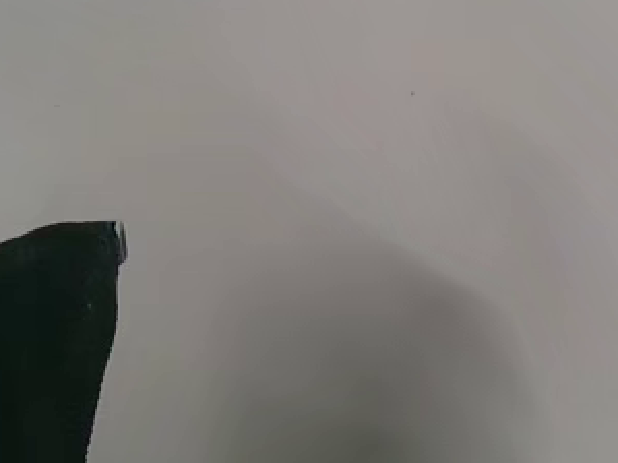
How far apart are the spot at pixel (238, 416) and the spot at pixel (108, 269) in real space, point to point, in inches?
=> ~1.1 in
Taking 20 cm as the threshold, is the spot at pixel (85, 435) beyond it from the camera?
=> no
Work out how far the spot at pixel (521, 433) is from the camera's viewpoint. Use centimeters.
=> ~11.8 cm
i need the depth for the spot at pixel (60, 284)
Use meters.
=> ~0.084 m
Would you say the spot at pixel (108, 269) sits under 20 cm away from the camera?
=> yes
